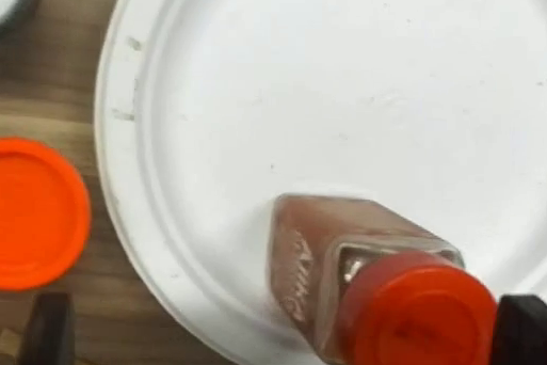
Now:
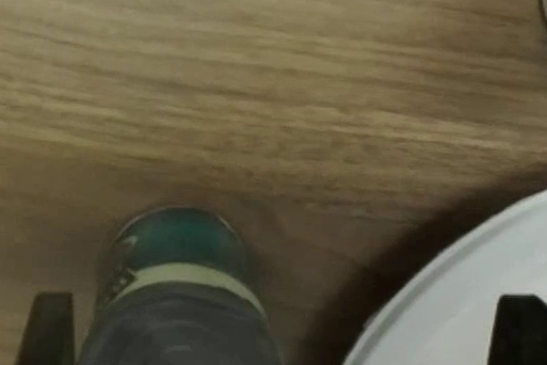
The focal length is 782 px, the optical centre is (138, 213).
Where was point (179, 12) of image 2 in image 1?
out of view
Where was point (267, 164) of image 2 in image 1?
out of view
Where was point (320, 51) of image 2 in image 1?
out of view
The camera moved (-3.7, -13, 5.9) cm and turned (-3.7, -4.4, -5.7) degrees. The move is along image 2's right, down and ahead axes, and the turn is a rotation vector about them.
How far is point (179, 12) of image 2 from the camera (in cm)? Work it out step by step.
In image 1: out of view, so can't triangulate
Estimated depth ≈ 21.0 cm
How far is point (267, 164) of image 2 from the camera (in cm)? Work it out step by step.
In image 1: out of view, so can't triangulate
Estimated depth ≈ 22.1 cm
